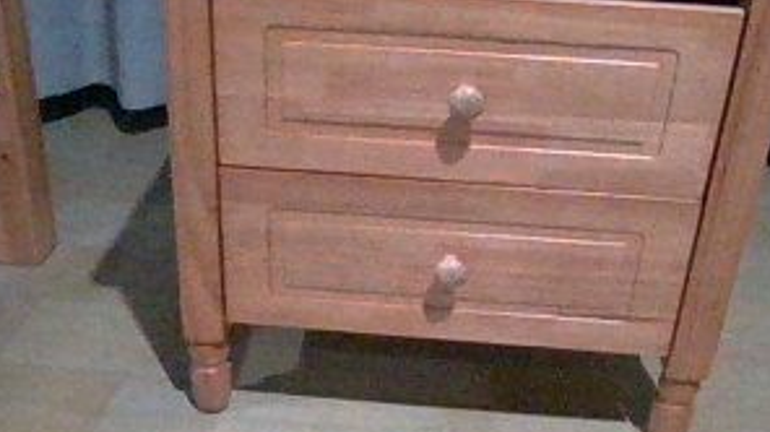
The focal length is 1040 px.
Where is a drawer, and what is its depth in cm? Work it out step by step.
Position in the image: (586, 94)
Endpoints: (216, 67), (722, 104)
Size in pixels = √((722 - 216)² + (104 - 67)²) = 507 px
Actual size ≈ 36.6 cm
Depth = focal length × actual size / size in pixels = 1040 × 36.6 / 507 = 75.1 cm
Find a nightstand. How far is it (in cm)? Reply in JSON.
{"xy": [482, 45], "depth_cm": 73.9}
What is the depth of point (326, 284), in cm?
84.6
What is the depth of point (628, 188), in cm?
78.0
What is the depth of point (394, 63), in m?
0.750
